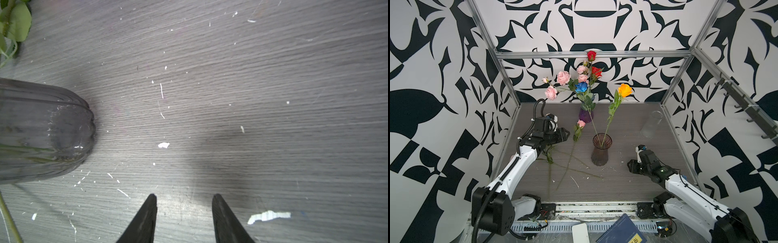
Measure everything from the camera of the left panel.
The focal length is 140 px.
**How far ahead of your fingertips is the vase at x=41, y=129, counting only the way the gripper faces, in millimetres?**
54

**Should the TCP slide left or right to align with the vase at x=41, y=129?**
left

